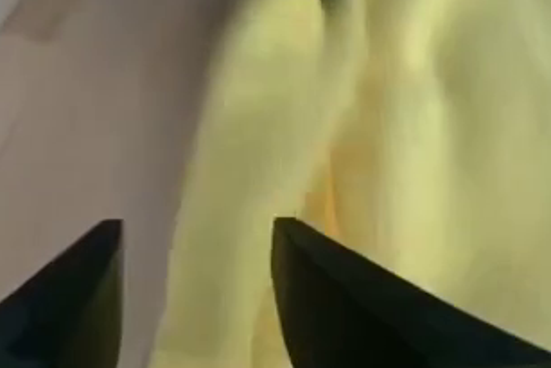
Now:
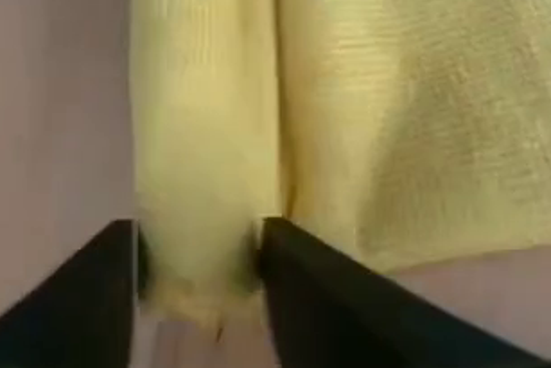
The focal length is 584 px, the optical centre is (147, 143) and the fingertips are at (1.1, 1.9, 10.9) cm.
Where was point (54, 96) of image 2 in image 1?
[126, 109]
